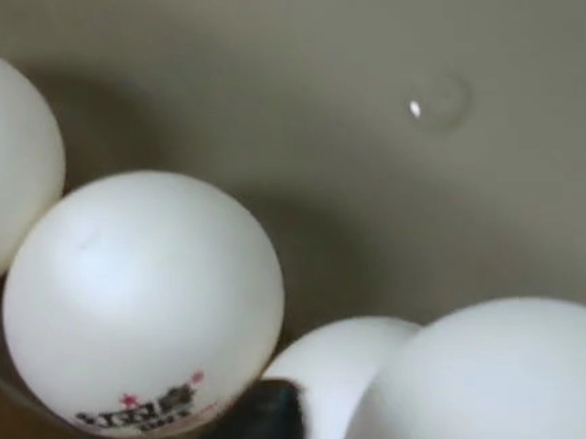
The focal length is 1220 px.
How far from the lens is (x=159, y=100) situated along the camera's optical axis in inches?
8.37

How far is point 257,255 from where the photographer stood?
18.4cm

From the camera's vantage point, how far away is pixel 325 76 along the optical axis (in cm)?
21.1

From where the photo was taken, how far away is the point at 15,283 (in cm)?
18.1

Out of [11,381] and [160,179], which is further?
[11,381]

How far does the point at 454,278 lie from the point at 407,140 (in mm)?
25

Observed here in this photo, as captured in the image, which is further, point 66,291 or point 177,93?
point 177,93

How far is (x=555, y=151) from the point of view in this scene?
0.676ft

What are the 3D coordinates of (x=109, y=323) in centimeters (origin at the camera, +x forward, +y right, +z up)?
(17.1, -2.4, -1.4)

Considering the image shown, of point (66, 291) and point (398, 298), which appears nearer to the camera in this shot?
point (66, 291)

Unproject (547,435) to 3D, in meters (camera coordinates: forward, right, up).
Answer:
(0.099, 0.021, -0.018)

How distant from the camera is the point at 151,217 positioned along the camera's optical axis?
178 mm

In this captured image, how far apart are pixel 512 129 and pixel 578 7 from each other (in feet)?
0.082

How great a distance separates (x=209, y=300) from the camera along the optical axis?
0.574ft

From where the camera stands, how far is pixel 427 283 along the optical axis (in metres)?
0.205

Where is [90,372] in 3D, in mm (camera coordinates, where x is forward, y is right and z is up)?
(173, -27, -20)

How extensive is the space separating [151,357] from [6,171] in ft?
0.114

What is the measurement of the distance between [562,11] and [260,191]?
6.1 centimetres

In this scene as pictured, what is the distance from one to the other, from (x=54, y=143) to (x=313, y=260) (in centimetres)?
4.5

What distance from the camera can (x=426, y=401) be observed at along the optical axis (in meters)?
0.105

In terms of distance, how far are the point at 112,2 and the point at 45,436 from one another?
0.238ft
